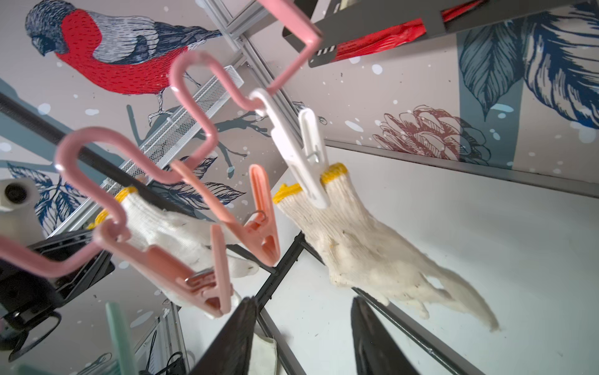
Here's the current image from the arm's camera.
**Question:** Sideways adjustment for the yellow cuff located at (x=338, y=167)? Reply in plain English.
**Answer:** The sideways correction needed to align the end effector with the yellow cuff located at (x=338, y=167) is 2.3 centimetres right.

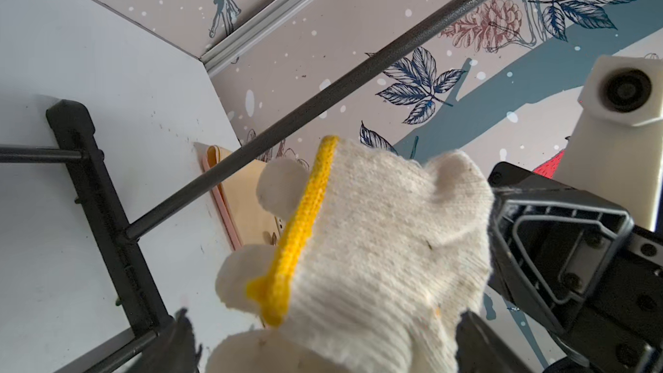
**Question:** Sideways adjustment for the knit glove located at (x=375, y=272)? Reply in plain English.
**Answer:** The sideways correction needed to align the end effector with the knit glove located at (x=375, y=272) is 1.6 centimetres right.

